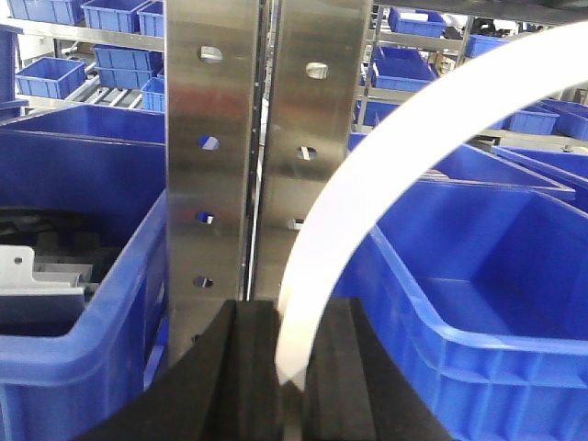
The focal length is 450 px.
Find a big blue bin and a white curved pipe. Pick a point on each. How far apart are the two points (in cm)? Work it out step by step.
Big blue bin: pixel (66, 381), depth ≈ 19.0 cm
White curved pipe: pixel (494, 84), depth ≈ 8.7 cm
Gap across the image ≈ 16.3 cm
Depth gap = 19.0 - 8.7 = 10.3 cm
Total distance = √(gap across the image² + depth gap²) = √(16.3² + 10.3²) = 19.3 cm
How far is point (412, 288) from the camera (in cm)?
35.4
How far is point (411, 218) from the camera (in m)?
0.70
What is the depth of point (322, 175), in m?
0.29
